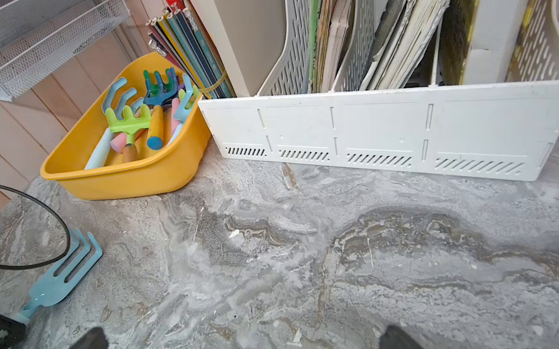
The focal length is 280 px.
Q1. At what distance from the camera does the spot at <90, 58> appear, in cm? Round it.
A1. 71 centimeters

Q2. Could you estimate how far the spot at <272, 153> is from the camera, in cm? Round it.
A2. 37 centimeters

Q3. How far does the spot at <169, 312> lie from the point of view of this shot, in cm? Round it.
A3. 27 centimeters

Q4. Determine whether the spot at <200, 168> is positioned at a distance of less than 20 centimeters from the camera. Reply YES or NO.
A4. NO

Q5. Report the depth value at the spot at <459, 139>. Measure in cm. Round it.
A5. 27 centimeters

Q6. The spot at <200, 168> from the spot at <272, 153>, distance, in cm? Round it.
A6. 12 centimeters

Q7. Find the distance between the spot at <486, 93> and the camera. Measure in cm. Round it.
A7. 24 centimeters

